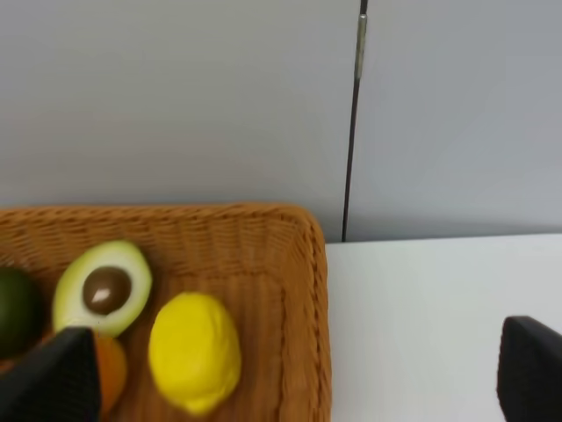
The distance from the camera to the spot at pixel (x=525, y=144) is 0.420 metres.
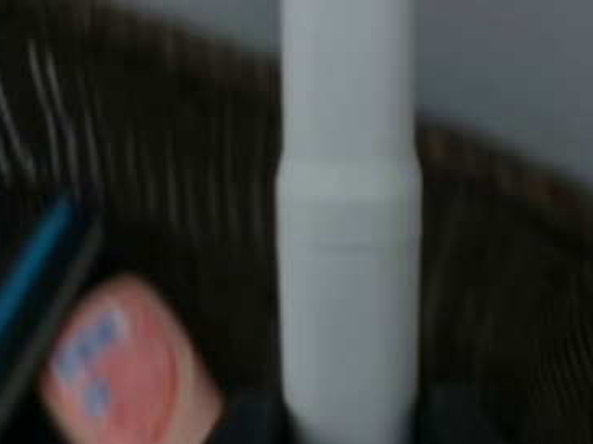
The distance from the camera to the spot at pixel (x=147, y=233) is 0.441 metres.
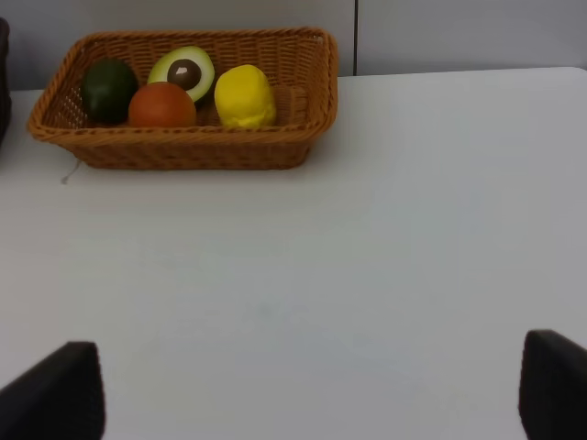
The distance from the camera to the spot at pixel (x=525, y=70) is 0.636 metres.
